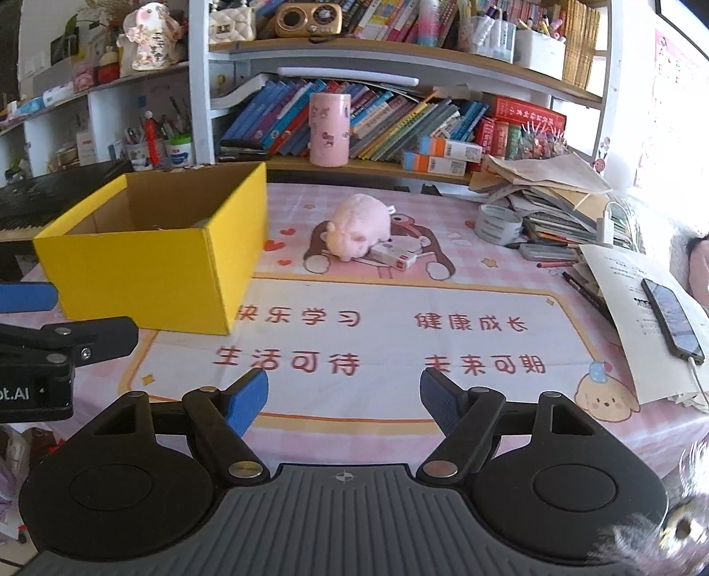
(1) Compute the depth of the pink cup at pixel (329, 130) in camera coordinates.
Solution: Around 24.2 inches.
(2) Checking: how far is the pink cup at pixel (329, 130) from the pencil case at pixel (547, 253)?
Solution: Around 18.7 inches.
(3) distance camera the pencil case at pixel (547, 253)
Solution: Around 18.4 inches.
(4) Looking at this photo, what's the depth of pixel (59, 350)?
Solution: Around 2.8 inches.
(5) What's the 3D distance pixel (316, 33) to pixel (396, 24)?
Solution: Around 7.0 inches.
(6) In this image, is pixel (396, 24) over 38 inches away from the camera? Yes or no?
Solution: No.
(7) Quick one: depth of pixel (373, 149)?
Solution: Around 27.7 inches.
